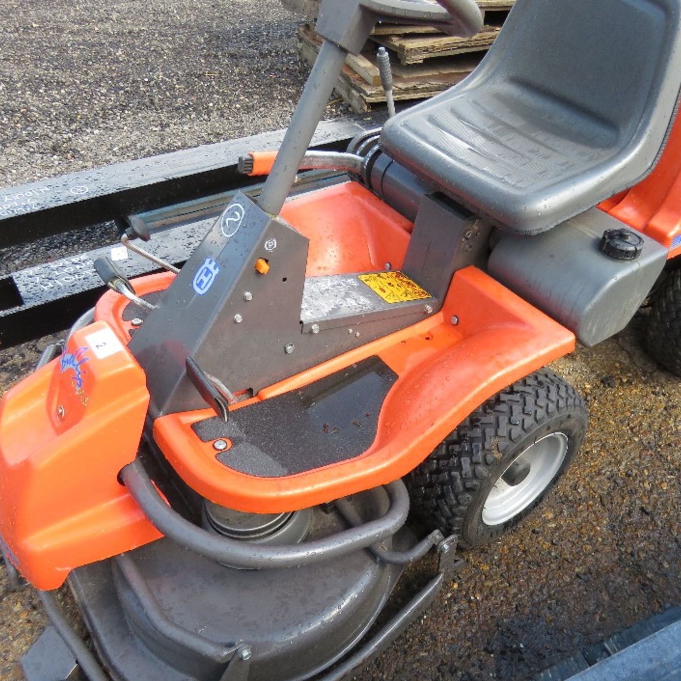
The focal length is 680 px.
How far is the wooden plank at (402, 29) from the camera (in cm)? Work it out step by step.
Edge pixels: (370, 31), (442, 31)
Physical size ≈ 35.2 cm
Size in the image = 442 - 370 = 72 px
Depth = focal length * physical size / size in the image = 680 * 35.2 / 72 = 332.4 cm
